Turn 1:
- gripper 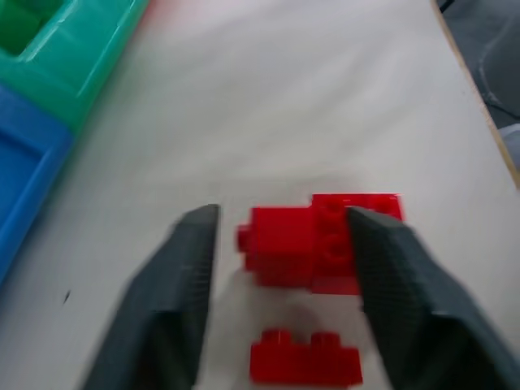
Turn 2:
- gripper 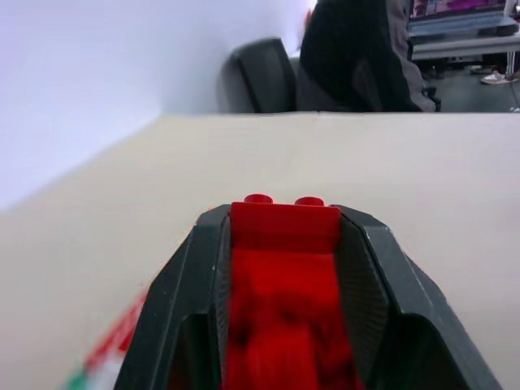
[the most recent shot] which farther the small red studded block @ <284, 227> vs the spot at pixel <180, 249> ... The small red studded block @ <284, 227>
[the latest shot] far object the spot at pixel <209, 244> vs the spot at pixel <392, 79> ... The spot at pixel <392, 79>
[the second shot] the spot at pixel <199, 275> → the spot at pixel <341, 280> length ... 42 mm
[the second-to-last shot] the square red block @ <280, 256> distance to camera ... 100 mm
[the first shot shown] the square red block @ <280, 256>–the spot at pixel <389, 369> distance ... 42 mm
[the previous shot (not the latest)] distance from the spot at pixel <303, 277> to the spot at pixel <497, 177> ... 107 mm
